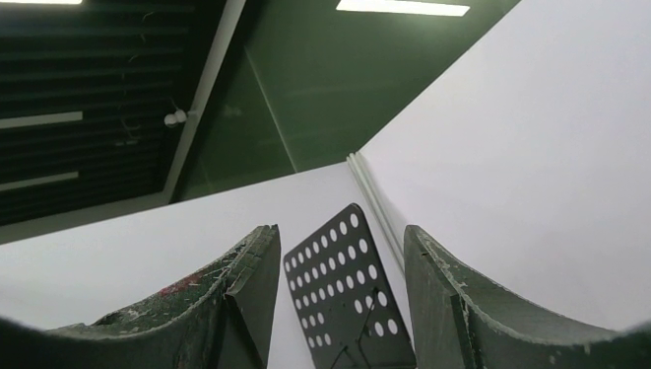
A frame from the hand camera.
(1) For the log: distance between the spot at pixel column 298, row 292 and the spot at pixel column 204, row 134 in feet? Use a full sentence.
Solution: As the crow flies, the spot at pixel column 298, row 292 to the spot at pixel column 204, row 134 is 6.3 ft.
(2) For the log: distance between the spot at pixel column 273, row 63 and the spot at pixel column 161, row 90 in feet? Use a full sentence.
Solution: As the crow flies, the spot at pixel column 273, row 63 to the spot at pixel column 161, row 90 is 3.0 ft.
(3) For the log: distance between the spot at pixel column 493, row 302 and the spot at pixel column 530, row 239 in feet? Use a full sentence.
Solution: As the crow flies, the spot at pixel column 493, row 302 to the spot at pixel column 530, row 239 is 3.0 ft.
